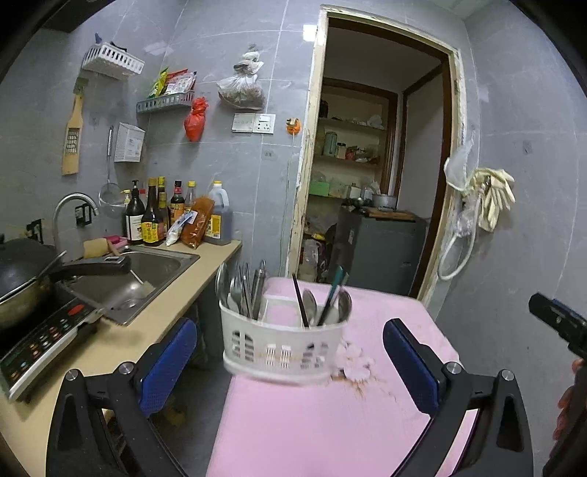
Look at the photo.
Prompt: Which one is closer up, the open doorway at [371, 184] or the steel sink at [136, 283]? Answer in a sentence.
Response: The steel sink is closer to the camera.

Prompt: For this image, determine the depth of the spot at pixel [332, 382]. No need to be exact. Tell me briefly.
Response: Close to 0.33 meters.

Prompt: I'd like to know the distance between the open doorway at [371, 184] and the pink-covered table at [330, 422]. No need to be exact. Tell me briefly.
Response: Approximately 2.11 meters.

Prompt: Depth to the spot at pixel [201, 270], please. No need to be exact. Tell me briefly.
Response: 0.64 meters or so.

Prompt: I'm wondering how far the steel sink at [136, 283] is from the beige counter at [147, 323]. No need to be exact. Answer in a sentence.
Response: It's about 0.38 meters.

